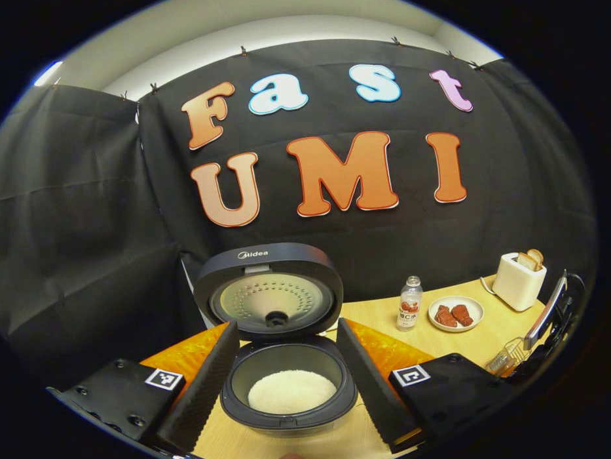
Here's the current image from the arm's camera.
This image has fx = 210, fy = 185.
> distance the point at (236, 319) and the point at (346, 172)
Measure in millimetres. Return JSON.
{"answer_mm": 592}
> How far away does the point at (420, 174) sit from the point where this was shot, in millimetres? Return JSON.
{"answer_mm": 627}
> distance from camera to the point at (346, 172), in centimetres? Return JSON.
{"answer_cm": 67.8}
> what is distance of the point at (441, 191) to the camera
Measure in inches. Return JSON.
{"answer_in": 24.4}
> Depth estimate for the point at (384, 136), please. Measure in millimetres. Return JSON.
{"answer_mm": 622}
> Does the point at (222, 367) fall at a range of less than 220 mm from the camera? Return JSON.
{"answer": true}
